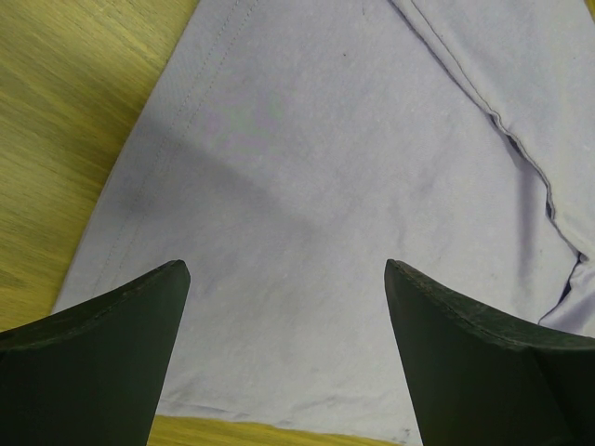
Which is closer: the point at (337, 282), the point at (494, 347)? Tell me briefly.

That would be the point at (494, 347).

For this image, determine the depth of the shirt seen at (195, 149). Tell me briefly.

Looks like 6.8 in.

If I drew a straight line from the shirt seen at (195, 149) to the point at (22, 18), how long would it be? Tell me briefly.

approx 3.0 in

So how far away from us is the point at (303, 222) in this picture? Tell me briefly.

The depth is 8.3 in.

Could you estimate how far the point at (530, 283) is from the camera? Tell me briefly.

It's roughly 12.9 in from the lens.

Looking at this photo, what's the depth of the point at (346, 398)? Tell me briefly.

About 10.9 in from the camera.

